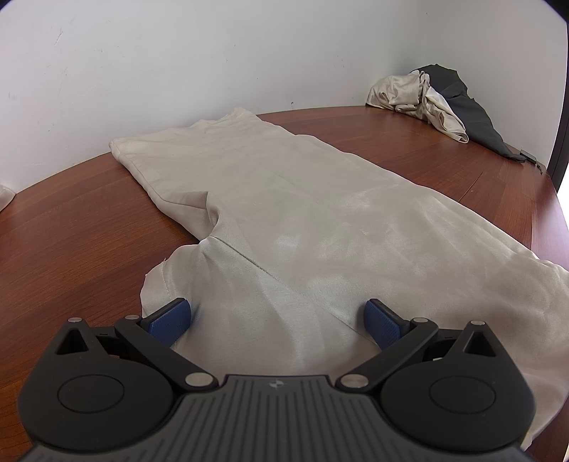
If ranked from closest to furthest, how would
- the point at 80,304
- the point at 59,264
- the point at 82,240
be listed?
the point at 80,304
the point at 59,264
the point at 82,240

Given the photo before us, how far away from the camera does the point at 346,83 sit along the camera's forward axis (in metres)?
0.72

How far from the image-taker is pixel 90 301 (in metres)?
0.15

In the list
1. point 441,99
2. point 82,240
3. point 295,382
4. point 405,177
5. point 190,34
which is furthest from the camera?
point 441,99

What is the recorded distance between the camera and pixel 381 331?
0.11 m

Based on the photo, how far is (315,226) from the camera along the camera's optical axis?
0.22m

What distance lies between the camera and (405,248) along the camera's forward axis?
201mm

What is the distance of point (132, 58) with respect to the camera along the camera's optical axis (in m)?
0.35

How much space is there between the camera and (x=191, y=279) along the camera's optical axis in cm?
14.5

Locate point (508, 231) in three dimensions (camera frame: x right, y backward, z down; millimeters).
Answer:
(278, -236, -9)

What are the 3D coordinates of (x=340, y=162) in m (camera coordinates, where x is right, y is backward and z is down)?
(0.079, -0.338, -0.103)

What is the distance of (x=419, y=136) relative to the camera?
0.54m

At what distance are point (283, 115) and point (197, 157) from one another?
1.077 feet

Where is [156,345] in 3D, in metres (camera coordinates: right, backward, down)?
(-0.041, -0.074, 0.035)

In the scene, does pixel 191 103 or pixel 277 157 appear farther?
pixel 191 103

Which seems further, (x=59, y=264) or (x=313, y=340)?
(x=59, y=264)

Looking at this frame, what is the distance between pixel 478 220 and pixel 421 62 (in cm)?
114.2

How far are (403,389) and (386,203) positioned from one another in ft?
0.75

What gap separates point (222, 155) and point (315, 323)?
0.926 ft

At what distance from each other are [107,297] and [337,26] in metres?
0.84

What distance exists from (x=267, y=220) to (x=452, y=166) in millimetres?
378

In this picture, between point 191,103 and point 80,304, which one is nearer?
point 80,304

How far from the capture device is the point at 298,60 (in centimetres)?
58.1
